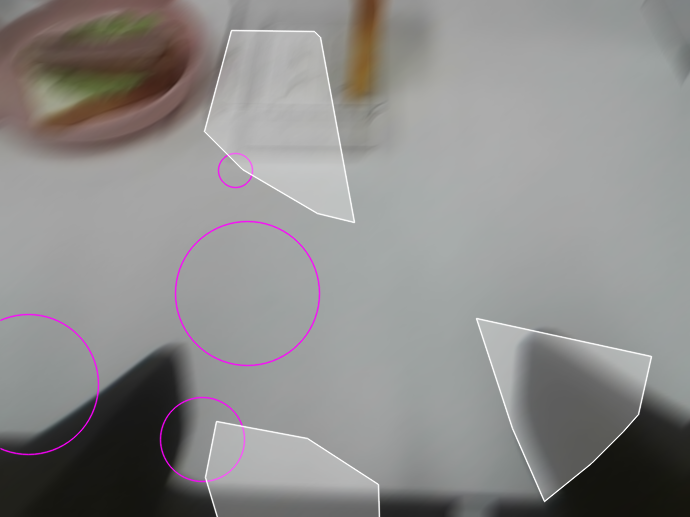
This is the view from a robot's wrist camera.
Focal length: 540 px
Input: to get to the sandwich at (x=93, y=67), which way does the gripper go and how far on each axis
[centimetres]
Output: That's 20.6 cm left, 4.5 cm up and 38.6 cm forward.
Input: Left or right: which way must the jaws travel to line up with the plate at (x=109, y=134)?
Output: Easy: left.
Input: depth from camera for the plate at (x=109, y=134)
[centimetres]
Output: Looks like 44.2 cm.
